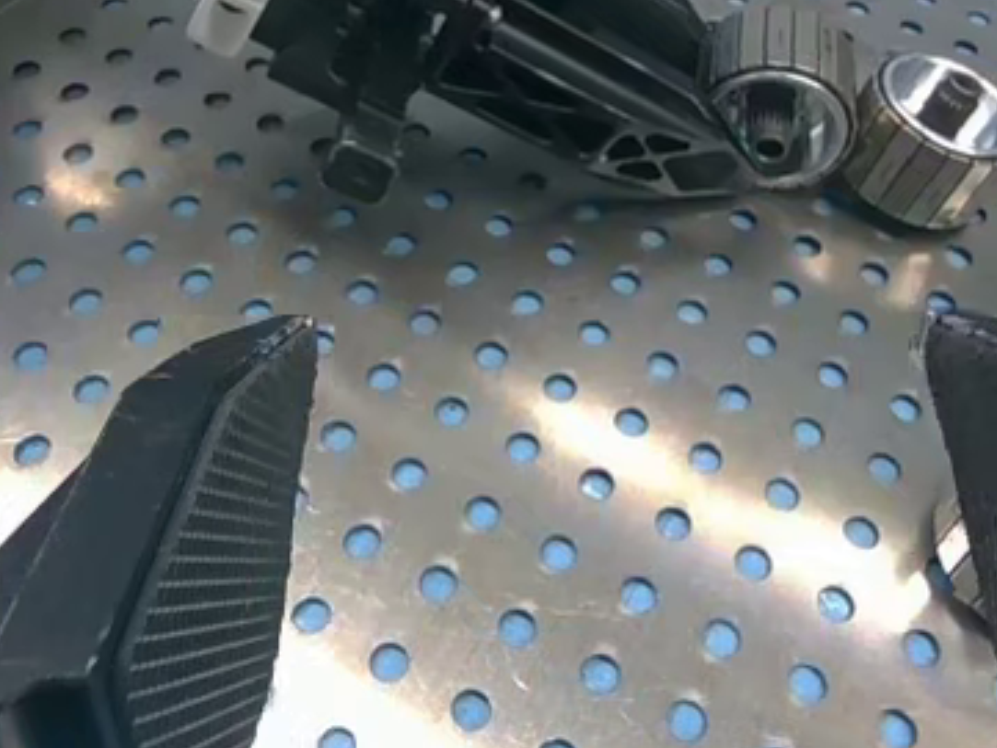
Question: Find the distance between the square perforated steel tray at (617, 633) and the metal roller at (937, 128). In m, please. Digits only.
Answer: 0.132

Question: Ranking the metal roller at (937, 128) and the square perforated steel tray by distance from the camera, which comes out farther?
Answer: metal roller

Question: is the metal roller at (937, 128) thinner than 0.02 m across
Answer: no

